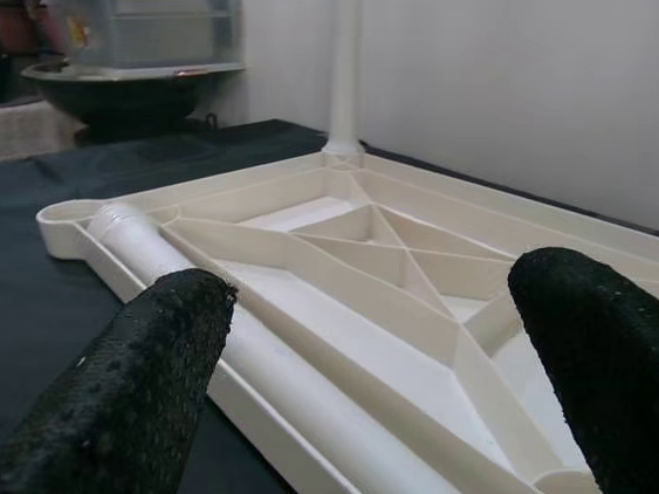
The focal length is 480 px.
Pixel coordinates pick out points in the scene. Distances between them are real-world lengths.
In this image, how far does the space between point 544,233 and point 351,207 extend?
0.609ft

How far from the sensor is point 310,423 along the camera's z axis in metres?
0.209

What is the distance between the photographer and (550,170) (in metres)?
0.582

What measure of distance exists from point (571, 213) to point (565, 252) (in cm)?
35.6

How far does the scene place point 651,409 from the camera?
6.2 cm

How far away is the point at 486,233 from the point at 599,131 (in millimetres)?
232

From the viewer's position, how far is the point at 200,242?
389 mm

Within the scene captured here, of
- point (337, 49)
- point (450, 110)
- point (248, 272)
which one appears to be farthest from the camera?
point (450, 110)

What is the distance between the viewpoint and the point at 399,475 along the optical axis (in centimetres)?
18.8

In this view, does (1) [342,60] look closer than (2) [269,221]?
No

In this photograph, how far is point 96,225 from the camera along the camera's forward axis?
0.384m

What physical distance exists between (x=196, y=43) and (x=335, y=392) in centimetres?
84.0

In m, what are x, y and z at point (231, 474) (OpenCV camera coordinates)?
(-0.045, 0.105, 0.221)

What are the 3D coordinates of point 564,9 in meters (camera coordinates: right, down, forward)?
(0.265, -0.267, 0.524)

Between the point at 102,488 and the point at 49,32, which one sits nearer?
the point at 102,488

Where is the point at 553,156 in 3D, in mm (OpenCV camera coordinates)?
(275, -112, 576)

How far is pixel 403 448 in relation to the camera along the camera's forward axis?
0.201m

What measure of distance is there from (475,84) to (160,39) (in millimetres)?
562

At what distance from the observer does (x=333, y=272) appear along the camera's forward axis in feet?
1.098

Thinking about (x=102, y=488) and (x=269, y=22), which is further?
(x=269, y=22)

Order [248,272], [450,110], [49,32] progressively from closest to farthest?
[248,272]
[450,110]
[49,32]

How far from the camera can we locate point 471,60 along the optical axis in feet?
2.032

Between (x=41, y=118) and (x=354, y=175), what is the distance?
0.879 metres
